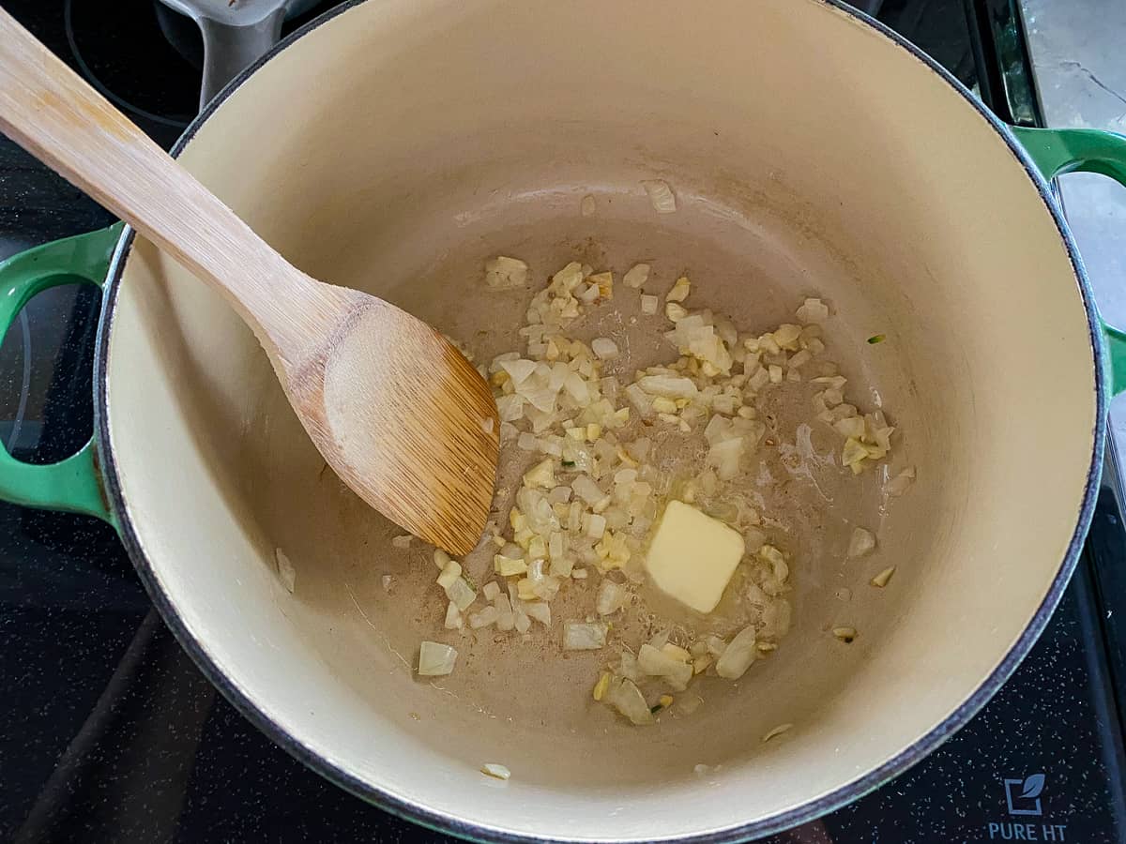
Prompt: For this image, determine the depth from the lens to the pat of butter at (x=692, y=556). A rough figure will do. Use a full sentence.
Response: Along the camera's viewing axis, the pat of butter at (x=692, y=556) is 39 centimeters out.

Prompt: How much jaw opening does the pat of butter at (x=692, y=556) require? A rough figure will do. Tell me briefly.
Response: The pat of butter at (x=692, y=556) measures 3 centimeters across.

